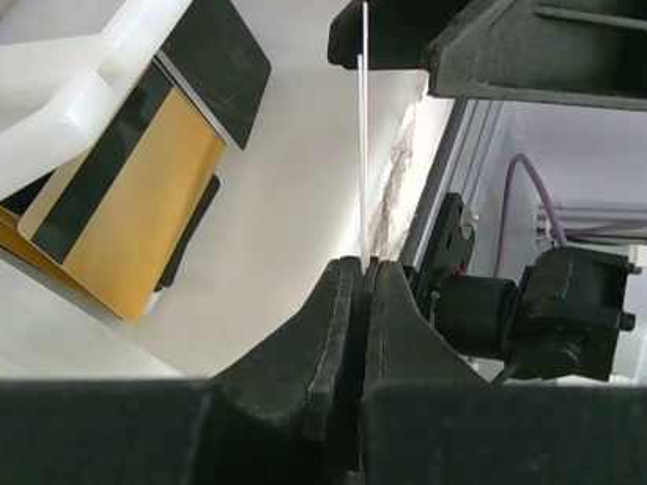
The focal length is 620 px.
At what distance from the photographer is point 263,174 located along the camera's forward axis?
0.858ft

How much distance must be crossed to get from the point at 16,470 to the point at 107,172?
0.609ft

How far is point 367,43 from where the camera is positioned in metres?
0.162

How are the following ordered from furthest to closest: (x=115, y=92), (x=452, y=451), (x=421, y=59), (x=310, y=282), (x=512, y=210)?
(x=512, y=210) → (x=310, y=282) → (x=421, y=59) → (x=115, y=92) → (x=452, y=451)

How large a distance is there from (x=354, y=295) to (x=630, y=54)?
0.119 metres

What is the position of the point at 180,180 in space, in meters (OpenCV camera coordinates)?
(-0.053, -0.024, 0.236)

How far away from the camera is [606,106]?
0.544ft

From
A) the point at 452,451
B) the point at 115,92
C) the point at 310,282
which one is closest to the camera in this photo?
the point at 452,451

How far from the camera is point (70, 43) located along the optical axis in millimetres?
139

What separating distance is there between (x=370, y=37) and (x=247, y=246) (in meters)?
0.103

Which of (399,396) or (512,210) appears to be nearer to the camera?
(399,396)

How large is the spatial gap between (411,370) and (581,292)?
0.361 m

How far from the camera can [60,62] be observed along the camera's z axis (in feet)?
0.448

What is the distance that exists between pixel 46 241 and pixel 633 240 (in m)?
0.709

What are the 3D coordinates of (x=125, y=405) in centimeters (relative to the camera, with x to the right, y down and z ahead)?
(-1.0, 0.9, 3.5)

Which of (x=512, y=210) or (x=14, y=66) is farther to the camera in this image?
(x=512, y=210)

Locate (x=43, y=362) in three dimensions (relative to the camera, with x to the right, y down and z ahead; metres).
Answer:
(-0.074, 0.032, 0.175)

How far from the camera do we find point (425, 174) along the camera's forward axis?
478 millimetres

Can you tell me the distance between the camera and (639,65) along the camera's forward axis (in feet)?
0.555

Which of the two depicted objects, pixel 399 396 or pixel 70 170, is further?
pixel 70 170

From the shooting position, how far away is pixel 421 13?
0.594ft

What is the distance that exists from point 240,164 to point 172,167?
0.043 metres

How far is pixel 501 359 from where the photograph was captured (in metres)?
0.439
